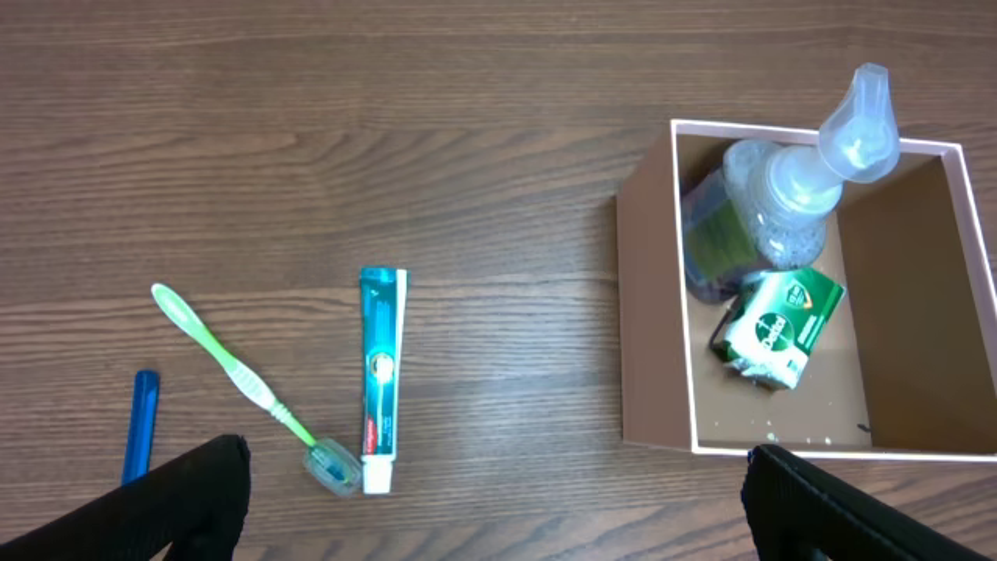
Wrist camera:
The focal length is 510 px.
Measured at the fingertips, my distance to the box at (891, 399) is 14.6 inches.
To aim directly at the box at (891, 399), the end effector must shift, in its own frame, down.
